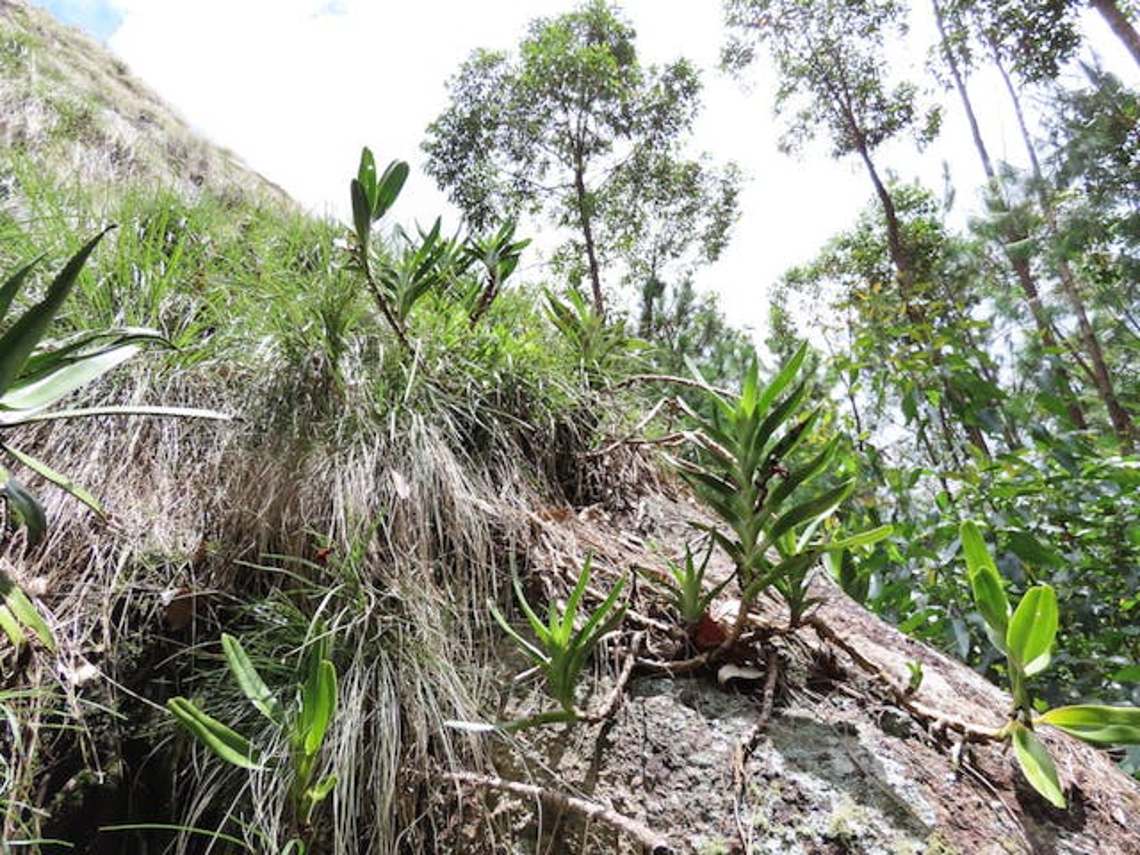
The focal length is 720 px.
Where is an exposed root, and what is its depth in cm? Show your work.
Position in the image: (903, 692)
Edge pixels: (804, 622), (998, 741)
Span in the image = √((998 - 804)² + (741 - 622)²) = 228 px
True span ≈ 29.2 cm
Distance from the camera = focal length × true span / span in the image = 720 × 29.2 / 228 = 92.2 cm
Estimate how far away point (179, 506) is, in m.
1.206
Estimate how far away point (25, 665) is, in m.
0.941
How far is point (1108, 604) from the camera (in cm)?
130.3
